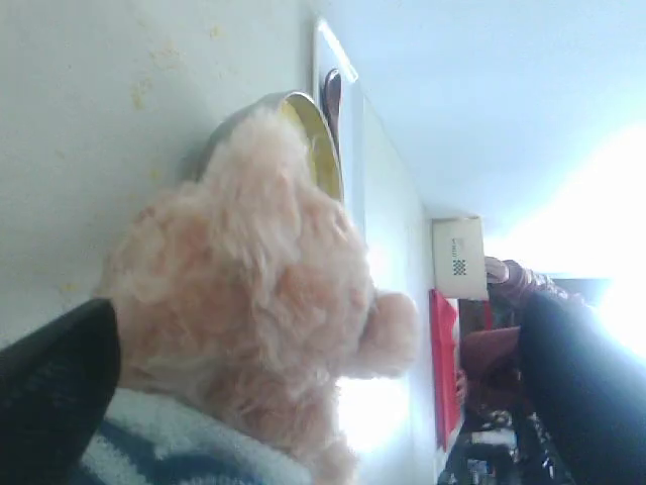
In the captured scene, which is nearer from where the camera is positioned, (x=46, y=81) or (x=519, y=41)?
(x=46, y=81)

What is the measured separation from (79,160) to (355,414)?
0.48 meters

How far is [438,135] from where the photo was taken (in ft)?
2.99

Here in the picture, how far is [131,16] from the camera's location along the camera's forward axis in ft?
0.87

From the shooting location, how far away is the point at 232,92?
1.190ft

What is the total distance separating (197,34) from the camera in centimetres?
32.5

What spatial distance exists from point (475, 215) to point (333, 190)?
114.3cm

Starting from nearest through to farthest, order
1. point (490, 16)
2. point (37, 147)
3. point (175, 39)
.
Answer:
point (37, 147) → point (175, 39) → point (490, 16)

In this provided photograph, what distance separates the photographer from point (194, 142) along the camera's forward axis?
1.023 feet

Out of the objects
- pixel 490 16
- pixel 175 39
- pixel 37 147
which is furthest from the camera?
pixel 490 16

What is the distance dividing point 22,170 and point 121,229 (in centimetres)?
5.8

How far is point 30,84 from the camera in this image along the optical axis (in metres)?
0.20

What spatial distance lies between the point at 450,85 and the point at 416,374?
1.915ft

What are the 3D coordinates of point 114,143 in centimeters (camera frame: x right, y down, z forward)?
(-10.2, -3.7, 24.7)

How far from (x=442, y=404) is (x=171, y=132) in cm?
116.8

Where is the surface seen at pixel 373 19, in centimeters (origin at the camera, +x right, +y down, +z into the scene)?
(6.2, -23.5, 58.8)

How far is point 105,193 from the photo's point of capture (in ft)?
0.79

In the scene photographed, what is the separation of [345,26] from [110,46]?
0.41 metres

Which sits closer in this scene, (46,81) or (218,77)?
(46,81)

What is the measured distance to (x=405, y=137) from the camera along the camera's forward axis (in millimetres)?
934

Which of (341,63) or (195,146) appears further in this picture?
(341,63)

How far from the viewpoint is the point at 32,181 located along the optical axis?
20.3 cm

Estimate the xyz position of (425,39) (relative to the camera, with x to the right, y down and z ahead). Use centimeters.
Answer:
(12.9, -22.3, 62.0)
